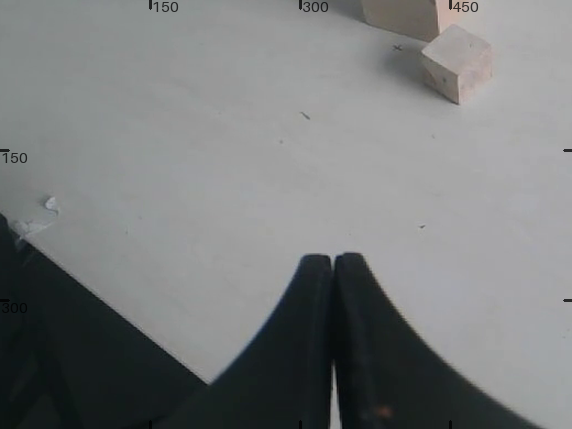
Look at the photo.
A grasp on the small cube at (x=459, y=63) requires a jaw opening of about 54 millimetres.
